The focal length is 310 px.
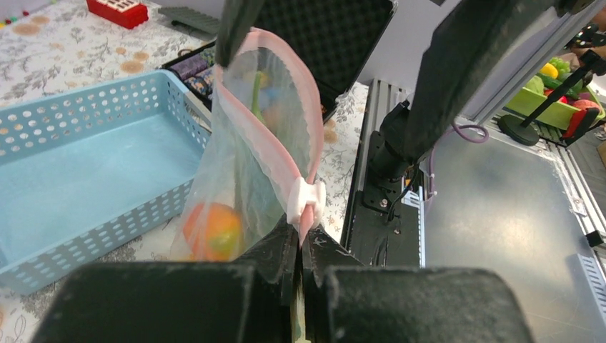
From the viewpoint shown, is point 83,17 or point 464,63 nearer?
point 464,63

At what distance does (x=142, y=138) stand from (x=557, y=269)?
774 mm

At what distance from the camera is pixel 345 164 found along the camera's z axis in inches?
23.11

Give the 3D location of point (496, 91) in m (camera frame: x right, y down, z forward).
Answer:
(0.469, -0.203, 0.744)

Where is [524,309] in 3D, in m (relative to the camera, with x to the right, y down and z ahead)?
(0.357, 0.218, 0.493)

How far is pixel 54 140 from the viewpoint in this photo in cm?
43.4

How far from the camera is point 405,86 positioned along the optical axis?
2.649 ft

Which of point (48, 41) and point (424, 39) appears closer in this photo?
point (48, 41)

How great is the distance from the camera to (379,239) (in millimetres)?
497

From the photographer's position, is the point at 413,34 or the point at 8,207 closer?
the point at 8,207

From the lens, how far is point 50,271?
1.050 feet

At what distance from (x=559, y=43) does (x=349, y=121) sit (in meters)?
0.46

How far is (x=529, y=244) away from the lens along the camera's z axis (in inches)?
23.16

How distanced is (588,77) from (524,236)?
65.4cm

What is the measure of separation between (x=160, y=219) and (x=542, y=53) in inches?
31.84

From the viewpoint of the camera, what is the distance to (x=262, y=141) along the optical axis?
0.13 meters

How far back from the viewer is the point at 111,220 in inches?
12.74

